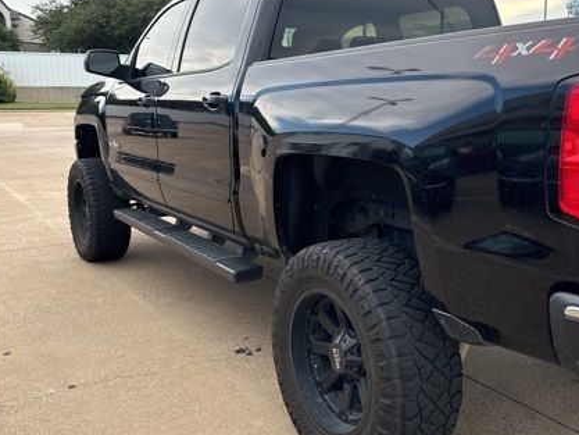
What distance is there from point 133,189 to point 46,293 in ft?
3.06

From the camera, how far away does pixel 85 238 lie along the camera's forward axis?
5.52 metres

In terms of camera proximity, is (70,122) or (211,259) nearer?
(211,259)

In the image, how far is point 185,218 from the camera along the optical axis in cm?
407

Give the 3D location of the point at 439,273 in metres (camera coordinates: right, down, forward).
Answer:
(0.47, 0.17, 2.03)

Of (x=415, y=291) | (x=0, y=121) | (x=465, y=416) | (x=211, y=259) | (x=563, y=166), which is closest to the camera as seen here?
(x=563, y=166)

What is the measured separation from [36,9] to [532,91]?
65.7 metres

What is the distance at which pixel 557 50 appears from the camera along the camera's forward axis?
5.52 feet

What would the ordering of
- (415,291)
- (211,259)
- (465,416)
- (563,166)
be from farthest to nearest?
(211,259), (465,416), (415,291), (563,166)

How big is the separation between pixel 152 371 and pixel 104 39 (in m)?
53.3

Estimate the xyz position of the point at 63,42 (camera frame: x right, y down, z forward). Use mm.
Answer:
(-17800, -13821, 53629)

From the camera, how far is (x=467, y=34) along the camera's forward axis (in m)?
1.98

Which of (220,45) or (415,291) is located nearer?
(415,291)

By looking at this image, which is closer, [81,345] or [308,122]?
[308,122]

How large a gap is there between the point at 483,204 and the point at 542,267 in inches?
9.4

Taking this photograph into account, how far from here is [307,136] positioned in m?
2.54

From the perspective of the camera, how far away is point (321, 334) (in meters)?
2.61

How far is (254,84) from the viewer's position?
2.99 meters

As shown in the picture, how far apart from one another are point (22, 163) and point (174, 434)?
1061 cm

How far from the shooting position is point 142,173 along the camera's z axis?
4408 mm

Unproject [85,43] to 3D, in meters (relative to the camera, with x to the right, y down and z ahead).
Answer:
(-15.98, -13.65, 53.27)

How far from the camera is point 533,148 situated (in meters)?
1.69

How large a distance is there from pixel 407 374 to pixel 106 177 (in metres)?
3.71
